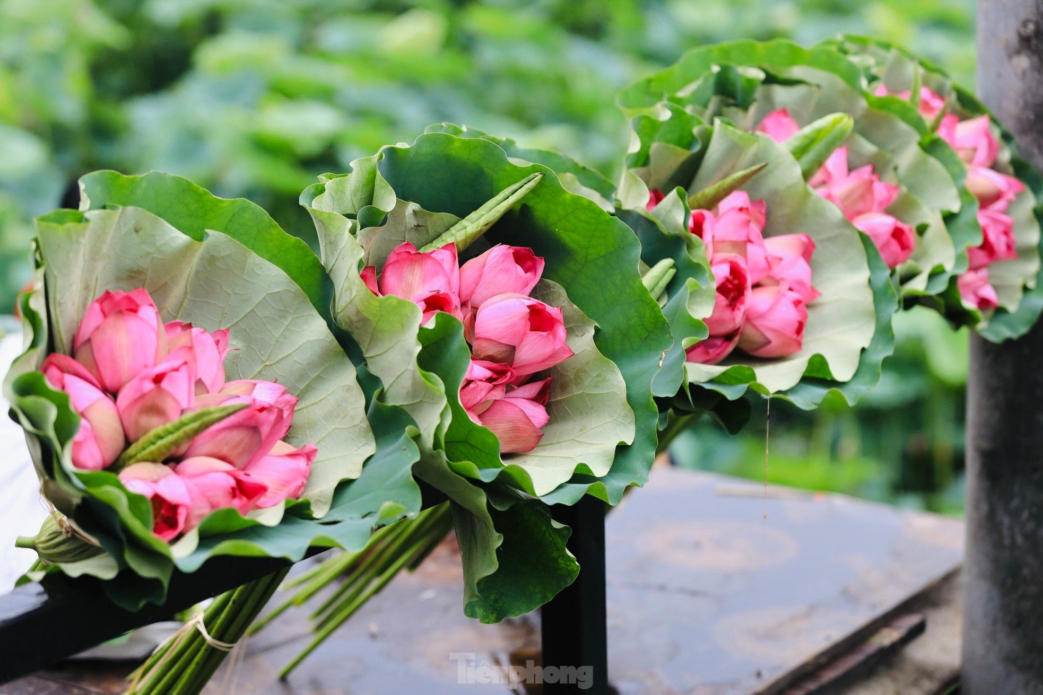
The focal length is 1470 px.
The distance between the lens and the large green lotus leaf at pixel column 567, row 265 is 129.4 cm.
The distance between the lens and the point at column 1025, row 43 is 191.4 cm.
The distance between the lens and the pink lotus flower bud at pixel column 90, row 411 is 106.4 cm.
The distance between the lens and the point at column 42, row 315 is 105.6 cm.
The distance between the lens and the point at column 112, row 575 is 105.0 cm.
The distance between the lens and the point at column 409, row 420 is 115.6 cm.
